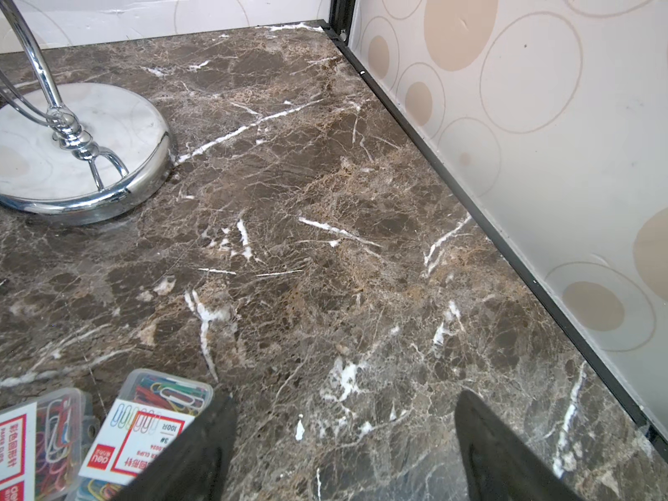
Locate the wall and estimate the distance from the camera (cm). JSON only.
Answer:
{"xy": [598, 130], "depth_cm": 25.1}

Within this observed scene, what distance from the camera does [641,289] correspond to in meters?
0.264

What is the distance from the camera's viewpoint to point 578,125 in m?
0.263

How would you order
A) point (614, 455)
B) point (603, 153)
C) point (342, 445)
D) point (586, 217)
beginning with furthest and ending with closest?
point (586, 217), point (603, 153), point (614, 455), point (342, 445)

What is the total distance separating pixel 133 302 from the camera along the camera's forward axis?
223 mm

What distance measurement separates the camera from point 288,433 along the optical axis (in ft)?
0.656

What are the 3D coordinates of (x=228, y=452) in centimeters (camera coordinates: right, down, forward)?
(-3.4, 6.2, 9.3)

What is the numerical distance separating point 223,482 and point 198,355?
141 mm

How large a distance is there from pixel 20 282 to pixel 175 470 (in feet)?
0.815

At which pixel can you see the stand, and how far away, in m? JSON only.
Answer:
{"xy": [34, 174], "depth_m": 0.235}

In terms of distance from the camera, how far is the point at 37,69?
224 millimetres

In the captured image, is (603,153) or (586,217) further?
(586,217)

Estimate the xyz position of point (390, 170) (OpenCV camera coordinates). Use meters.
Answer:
(0.067, -0.088, 0.326)

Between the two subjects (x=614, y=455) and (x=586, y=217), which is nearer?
(x=614, y=455)

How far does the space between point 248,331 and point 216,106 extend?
0.809ft

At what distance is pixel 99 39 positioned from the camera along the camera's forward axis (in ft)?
1.195

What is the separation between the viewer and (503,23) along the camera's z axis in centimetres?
28.8

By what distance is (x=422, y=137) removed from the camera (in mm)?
438

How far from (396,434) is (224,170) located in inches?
10.69
